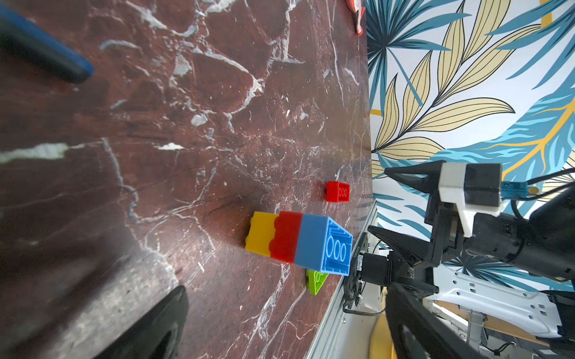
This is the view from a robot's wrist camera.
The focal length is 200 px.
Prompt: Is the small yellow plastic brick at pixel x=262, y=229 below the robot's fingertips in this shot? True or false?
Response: False

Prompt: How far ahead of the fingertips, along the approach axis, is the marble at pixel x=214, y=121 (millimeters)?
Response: 91 mm

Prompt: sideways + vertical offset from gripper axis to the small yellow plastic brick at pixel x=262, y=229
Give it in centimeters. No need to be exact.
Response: Left: 2 cm / down: 2 cm

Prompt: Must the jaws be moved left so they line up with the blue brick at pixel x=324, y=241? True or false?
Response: False

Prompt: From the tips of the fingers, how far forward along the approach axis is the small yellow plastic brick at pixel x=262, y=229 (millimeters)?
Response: 68 mm

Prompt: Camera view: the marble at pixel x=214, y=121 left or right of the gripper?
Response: Left

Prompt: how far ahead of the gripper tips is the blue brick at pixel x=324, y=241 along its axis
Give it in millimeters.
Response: 35 mm

